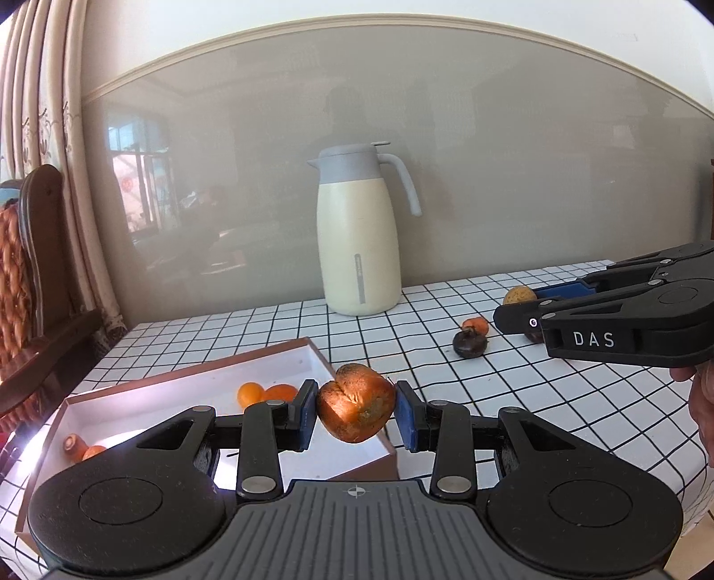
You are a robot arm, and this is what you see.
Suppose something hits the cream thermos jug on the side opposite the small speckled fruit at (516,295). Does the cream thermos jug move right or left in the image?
right
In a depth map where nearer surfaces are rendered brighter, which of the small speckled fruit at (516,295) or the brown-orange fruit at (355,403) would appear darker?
the small speckled fruit
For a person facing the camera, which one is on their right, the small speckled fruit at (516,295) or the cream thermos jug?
the cream thermos jug
